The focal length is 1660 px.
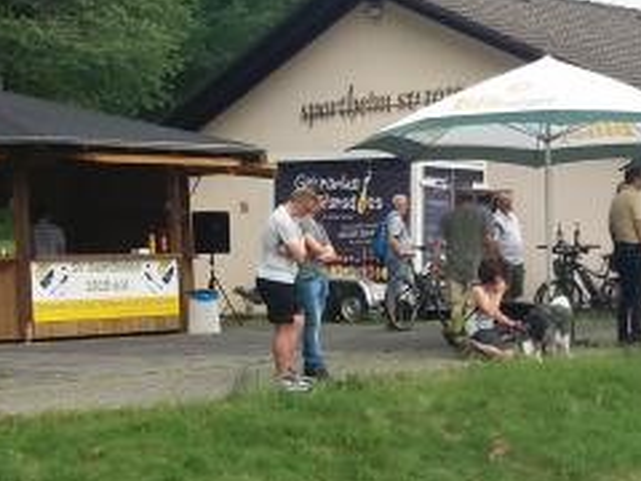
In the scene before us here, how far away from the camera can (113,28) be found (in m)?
48.2

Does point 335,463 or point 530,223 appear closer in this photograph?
point 335,463

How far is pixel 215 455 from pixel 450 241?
21.8ft

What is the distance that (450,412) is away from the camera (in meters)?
10.6

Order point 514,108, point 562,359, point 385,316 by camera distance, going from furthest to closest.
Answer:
point 385,316 > point 514,108 > point 562,359

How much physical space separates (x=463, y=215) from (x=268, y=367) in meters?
2.37

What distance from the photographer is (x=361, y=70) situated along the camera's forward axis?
26399 millimetres

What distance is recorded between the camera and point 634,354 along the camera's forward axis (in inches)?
511

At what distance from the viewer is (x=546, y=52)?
23028mm

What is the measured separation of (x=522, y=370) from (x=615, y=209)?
3.86 metres

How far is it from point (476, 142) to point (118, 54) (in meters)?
31.3

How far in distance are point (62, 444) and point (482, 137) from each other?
924 cm

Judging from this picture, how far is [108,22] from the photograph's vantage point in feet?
158

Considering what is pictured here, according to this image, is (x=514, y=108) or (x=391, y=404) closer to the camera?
(x=391, y=404)

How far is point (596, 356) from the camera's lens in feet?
41.9

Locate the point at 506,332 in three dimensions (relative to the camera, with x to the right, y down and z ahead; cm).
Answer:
(166, 82, 1482)

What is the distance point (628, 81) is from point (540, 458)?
14022 mm

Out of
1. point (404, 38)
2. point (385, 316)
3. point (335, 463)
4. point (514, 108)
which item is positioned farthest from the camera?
point (404, 38)

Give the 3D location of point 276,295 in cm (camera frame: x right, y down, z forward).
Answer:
(-31, 39, 1181)

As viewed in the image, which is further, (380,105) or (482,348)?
(380,105)

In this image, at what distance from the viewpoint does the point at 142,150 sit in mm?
20013

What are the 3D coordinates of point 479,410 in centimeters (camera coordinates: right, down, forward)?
(103, 110, 1077)

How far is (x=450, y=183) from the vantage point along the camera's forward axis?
24.4 meters
